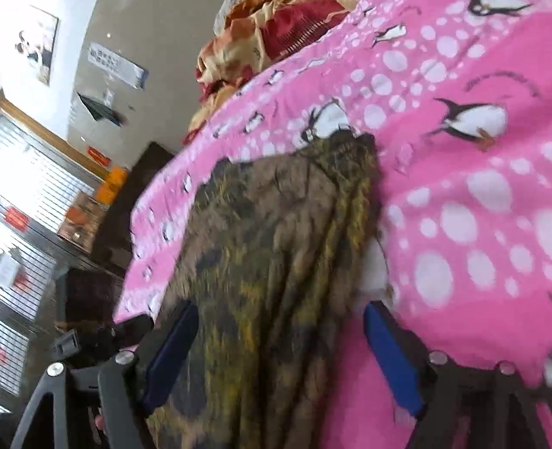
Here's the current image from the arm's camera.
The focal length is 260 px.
Along the viewing direction, how far away is the surface at (371, 105), in centimeters?
It's 17.3 cm away.
How far is the surface at (361, 319) from where the picture was taken, in centimeters?
Estimated at 11.1 cm.
Please determine whether the surface at (70, 289) is closer to the camera than the surface at (363, 84). (yes/no)
No
Tell me the distance between the camera and the surface at (446, 262). (Unit: centimeters)
Depth: 9.1 cm.
How far away from the viewer does the surface at (383, 370) sit, in centimeters?
That's 7.9 cm.
What is the depth value of the surface at (286, 118), in centimeters?
It's about 24.8 cm away.
What is the true 3D distance from the surface at (286, 118) to the surface at (363, 84), in centimeters?
Looks like 9.1 cm.
Tell me how far it is between the surface at (383, 370) and the surface at (446, 262). (Unit: centimeters)
I'd say 5.0 cm.
